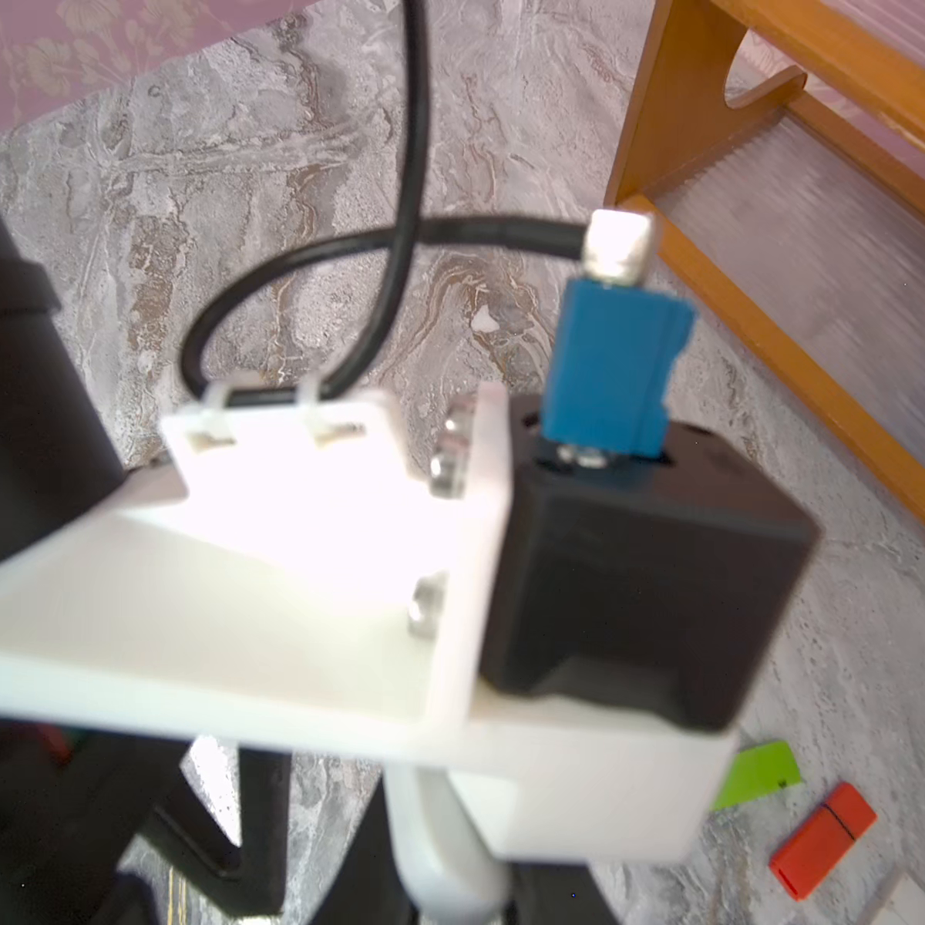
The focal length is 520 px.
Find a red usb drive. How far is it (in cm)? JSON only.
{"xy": [821, 837], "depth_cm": 24.4}
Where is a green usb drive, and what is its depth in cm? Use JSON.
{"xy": [757, 773], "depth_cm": 25.3}
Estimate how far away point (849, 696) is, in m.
0.272
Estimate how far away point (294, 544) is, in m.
0.069
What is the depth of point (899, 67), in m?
0.206
